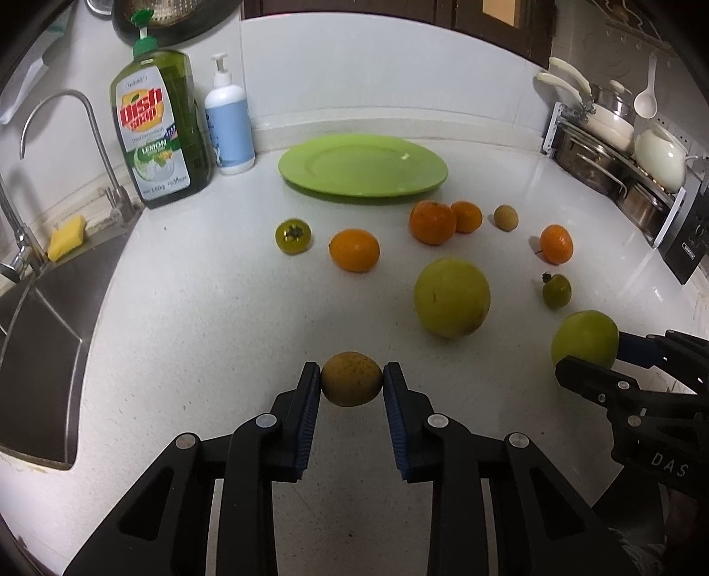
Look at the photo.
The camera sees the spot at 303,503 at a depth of 0.109 m.
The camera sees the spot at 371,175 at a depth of 0.315 m.
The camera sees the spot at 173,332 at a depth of 0.172 m.
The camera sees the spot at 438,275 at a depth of 0.152 m.
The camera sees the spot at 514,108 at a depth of 0.434 m.
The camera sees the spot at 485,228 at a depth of 0.258 m.
